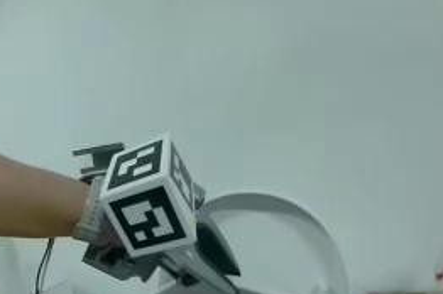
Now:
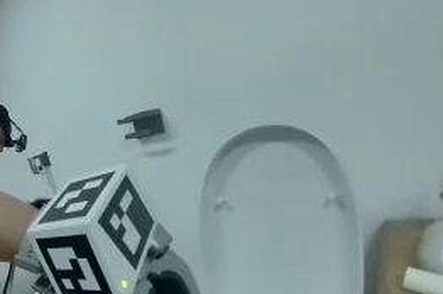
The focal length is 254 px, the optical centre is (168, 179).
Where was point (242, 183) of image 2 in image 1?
hidden
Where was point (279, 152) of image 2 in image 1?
[263, 225]
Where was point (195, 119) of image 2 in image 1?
hidden
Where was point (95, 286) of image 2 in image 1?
moved
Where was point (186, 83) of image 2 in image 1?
[157, 116]
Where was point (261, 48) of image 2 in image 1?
[247, 85]
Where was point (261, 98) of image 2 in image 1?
[241, 144]
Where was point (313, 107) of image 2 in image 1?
[302, 161]
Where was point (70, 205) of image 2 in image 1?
moved
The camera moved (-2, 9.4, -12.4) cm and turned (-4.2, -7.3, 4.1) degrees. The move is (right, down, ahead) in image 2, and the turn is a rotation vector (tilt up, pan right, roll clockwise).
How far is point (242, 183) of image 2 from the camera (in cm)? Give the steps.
Match in image 1: hidden, so can't triangulate
Depth by eye ~ 59.0 cm
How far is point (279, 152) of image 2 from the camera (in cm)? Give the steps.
Match in image 1: (263, 225)
Lens distortion: too large to triangulate
Depth by eye ~ 52.9 cm
